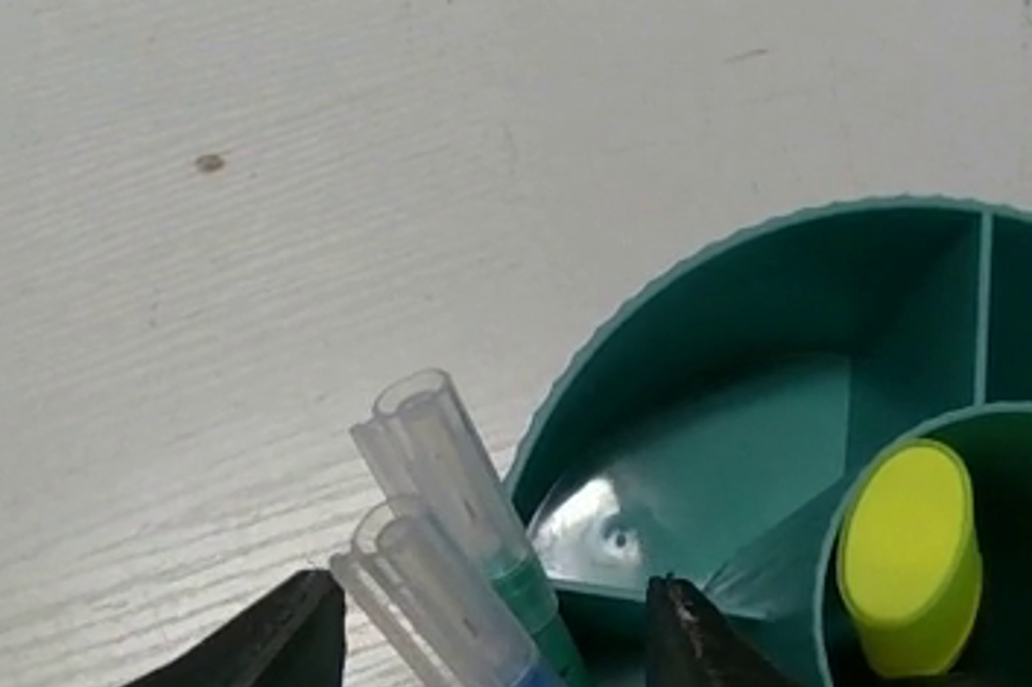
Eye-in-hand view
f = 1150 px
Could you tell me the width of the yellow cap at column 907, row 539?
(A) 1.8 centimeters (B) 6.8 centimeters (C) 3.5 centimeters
A

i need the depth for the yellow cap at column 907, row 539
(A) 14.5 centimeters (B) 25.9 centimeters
A

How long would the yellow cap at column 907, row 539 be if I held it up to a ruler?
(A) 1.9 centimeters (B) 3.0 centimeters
B

